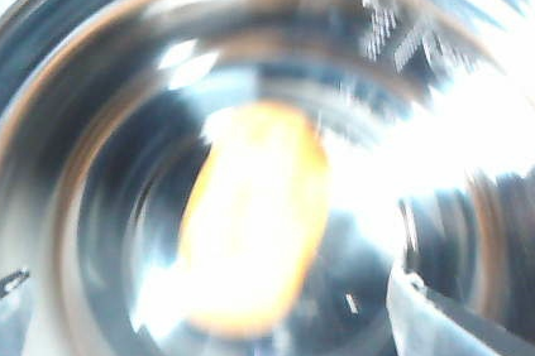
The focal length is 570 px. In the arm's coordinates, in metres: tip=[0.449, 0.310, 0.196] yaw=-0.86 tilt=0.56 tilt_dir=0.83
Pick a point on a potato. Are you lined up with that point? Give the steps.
Potato: at (252, 221)
Where the gripper would land: (236, 284)
Offset right in the picture: about 0.005 m
Offset up in the picture: about 0.026 m
Picture right, in the arm's axes = (cos(yaw), sin(yaw)) = (cos(-0.86), sin(-0.86)) = (0.652, -0.758)
Picture up, in the arm's axes = (-sin(yaw), cos(yaw)) = (0.758, 0.652)
Move = offset right * picture right + offset up * picture up = 0.005 * (0.652, -0.758) + 0.026 * (0.758, 0.652) = (0.023, 0.013) m
Goal = tip + move = (0.449, 0.310) + (0.023, 0.013) = (0.472, 0.323) m
Length of the move = sqrt(0.023^2 + 0.013^2) = 0.026 m
Lined up (within 0.02 m)? 0.026 >= 0.02, so no
